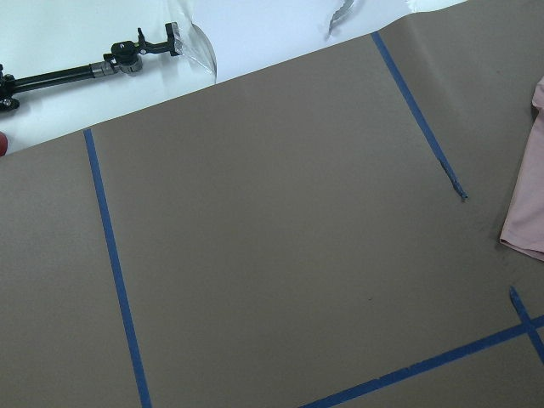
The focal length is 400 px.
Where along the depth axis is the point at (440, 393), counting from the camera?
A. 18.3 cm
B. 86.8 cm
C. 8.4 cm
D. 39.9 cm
D.
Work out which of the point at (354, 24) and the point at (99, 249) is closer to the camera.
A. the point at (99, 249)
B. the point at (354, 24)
A.
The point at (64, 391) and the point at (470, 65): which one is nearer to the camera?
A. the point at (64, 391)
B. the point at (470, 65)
A.
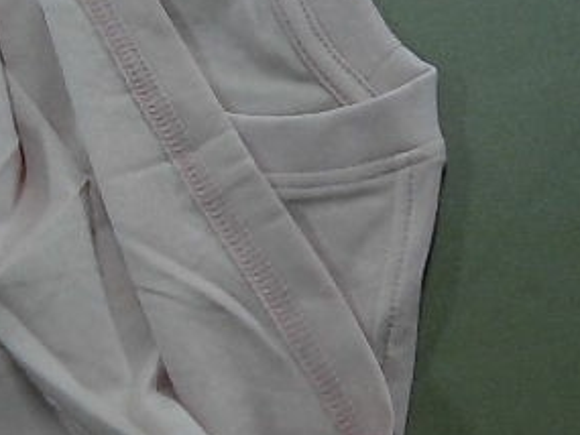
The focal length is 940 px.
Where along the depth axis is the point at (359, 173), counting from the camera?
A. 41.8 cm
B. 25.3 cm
B.
